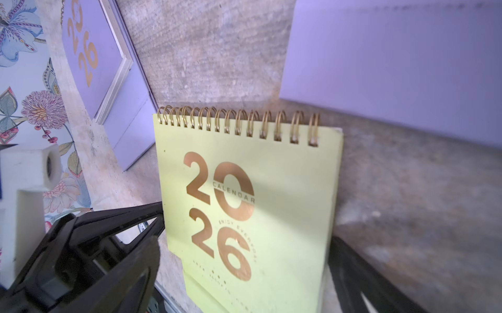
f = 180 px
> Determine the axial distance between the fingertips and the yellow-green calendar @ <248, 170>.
Measured along the approach axis, the fingertips are short of the yellow-green calendar @ <248, 170> by 0.020 meters.
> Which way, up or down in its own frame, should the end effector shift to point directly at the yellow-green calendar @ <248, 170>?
For pointing at the yellow-green calendar @ <248, 170>, the required vertical shift in gripper coordinates is up.
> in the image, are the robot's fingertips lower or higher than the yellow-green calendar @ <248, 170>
The robot's fingertips are lower in the image.
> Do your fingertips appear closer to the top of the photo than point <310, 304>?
Yes.
